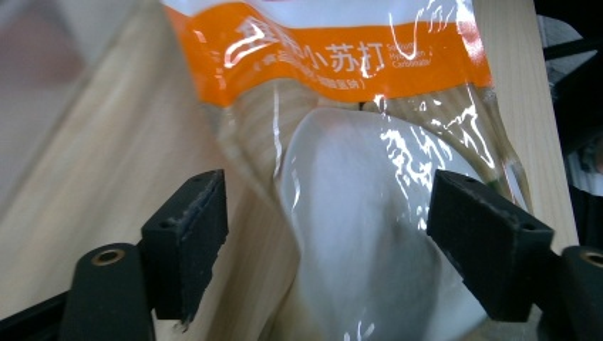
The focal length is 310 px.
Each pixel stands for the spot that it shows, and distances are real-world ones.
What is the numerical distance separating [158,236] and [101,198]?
0.067 meters

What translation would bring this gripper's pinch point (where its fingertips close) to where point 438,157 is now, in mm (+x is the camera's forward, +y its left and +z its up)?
(4, -43, 13)

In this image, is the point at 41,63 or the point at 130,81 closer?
the point at 41,63

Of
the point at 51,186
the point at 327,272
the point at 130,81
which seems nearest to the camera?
the point at 327,272

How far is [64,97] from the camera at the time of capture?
118 millimetres

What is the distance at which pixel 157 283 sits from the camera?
0.064 metres

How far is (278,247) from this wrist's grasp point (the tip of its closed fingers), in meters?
0.029

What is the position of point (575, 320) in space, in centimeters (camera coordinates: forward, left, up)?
(5.2, -4.6, -2.5)

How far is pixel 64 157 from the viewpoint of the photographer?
116 millimetres

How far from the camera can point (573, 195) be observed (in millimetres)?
267

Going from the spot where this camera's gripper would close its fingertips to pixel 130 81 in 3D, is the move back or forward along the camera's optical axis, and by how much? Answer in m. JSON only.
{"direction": "forward", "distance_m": 0.023}

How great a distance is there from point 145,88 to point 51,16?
1.69 inches

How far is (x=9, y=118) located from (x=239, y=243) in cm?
8.2

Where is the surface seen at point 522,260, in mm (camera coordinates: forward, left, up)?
(67, -48, -20)

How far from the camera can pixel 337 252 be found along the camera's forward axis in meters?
0.092

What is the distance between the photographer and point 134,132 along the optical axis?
0.127m

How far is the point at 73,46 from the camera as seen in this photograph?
0.112 meters

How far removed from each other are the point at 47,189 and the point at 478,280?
0.141m

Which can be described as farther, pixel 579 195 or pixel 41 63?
pixel 579 195

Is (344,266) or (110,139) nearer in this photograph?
(344,266)

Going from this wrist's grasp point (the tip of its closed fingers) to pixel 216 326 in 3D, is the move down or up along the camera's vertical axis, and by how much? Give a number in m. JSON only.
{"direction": "down", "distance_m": 0.045}

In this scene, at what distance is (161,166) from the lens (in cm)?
12.3

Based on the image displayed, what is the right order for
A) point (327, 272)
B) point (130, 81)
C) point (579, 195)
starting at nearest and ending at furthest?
1. point (327, 272)
2. point (130, 81)
3. point (579, 195)

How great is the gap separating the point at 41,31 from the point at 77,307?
91 millimetres

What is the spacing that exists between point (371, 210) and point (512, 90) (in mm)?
158

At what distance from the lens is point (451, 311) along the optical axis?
0.315ft

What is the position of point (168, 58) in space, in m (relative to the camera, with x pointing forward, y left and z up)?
(0.147, 0.064, 0.054)
